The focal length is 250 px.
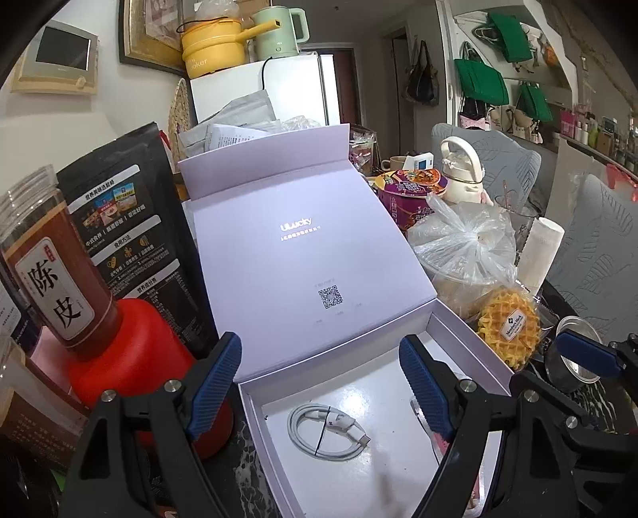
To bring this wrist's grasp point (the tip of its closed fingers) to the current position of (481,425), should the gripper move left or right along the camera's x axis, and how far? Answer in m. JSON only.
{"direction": "right", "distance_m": 0.049}

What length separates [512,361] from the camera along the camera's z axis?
18.8 cm

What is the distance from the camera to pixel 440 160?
0.689m

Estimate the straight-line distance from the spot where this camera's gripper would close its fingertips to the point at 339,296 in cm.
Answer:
10.4

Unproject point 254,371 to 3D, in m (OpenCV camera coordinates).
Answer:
(-0.055, 0.088, 0.195)

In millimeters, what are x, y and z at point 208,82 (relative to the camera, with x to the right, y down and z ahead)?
(-370, -638, 589)

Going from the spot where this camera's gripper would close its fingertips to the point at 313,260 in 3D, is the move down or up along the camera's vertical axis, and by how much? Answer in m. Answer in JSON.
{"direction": "up", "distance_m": 0.044}

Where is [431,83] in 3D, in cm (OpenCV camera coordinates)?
(92.8, -151.8, 140.7)

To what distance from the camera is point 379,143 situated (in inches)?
118.57

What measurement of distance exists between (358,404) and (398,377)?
0.170 feet

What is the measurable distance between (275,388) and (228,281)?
0.113m

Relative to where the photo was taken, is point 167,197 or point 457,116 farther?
point 457,116

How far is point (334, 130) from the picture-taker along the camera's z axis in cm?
28.5

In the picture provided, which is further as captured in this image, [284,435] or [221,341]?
[284,435]

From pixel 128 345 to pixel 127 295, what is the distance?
3.55 inches

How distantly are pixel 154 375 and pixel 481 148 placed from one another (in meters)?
0.849

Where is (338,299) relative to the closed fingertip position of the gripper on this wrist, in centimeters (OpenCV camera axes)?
(2.0, -0.6, 9.9)

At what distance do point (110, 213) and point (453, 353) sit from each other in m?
0.373

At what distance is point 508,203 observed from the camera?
332mm

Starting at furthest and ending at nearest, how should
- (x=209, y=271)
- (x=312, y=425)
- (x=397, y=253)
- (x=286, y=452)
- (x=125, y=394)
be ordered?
1. (x=397, y=253)
2. (x=209, y=271)
3. (x=312, y=425)
4. (x=286, y=452)
5. (x=125, y=394)

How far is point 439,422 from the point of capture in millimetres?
62

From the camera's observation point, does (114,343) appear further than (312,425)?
No

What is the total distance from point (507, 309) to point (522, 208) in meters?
0.399

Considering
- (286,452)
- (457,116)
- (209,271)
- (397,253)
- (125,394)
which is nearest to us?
(125,394)

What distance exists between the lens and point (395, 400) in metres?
0.212

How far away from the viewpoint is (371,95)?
267.0cm

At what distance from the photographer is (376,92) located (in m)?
2.542
